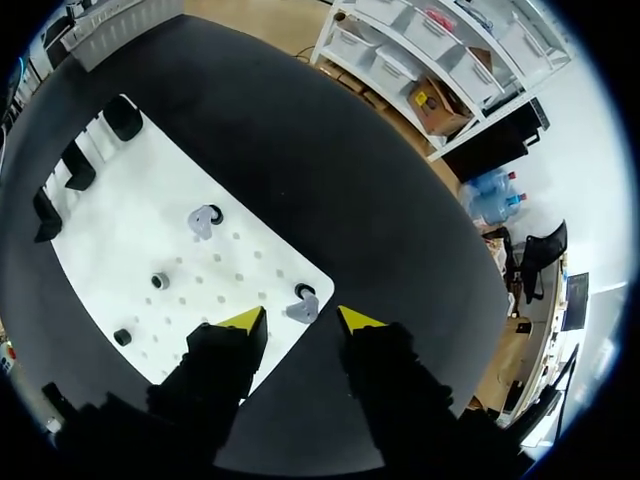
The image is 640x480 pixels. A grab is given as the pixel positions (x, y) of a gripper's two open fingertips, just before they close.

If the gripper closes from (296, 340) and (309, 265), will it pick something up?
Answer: Yes

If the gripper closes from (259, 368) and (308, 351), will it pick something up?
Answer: No

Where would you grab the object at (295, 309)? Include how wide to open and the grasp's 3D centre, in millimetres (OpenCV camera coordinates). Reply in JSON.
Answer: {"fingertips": [[277, 326], [313, 277]], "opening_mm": 40, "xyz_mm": [-8, 44, 132]}

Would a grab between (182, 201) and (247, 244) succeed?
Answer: Yes

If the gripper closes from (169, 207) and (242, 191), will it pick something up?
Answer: No

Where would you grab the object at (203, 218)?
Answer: [[182, 222], [233, 232]]

